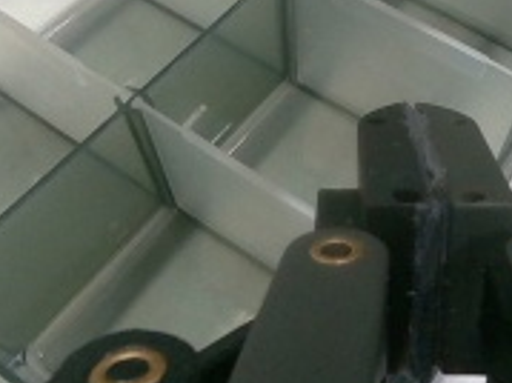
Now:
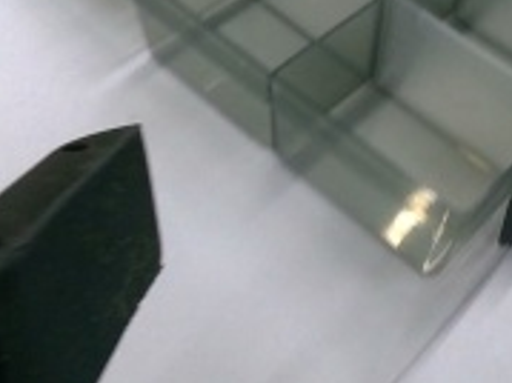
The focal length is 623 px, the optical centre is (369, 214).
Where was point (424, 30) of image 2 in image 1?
[194, 154]
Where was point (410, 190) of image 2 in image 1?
out of view
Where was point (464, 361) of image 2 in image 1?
out of view
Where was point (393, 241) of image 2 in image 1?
out of view
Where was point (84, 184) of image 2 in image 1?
on the gripper
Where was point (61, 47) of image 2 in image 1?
out of view
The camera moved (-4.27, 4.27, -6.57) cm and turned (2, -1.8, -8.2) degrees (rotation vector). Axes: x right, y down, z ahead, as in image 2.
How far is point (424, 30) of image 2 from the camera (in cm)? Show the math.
Same point in image 1: (194, 154)
Lens distortion: small
Corrected for the turn = (194, 154) rotated by (-2, 1.8, 8.2) degrees = (224, 154)
Parallax in x = 224 − 424 = -200 px
Pixels from centre = 224 − 369 = -145 px
Depth = (focal length × move right − pixels from centre × move ahead) / parallax = (623 × (-4.27) − (-145) × (-6.57)) / (-200) = (-2660.21 − 952.65) / (-200) = -3612.86 / (-200) = 18.1 cm
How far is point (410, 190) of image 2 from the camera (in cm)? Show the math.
Same point in image 1: out of view, so can't triangulate
Estimated depth ≈ 15.1 cm
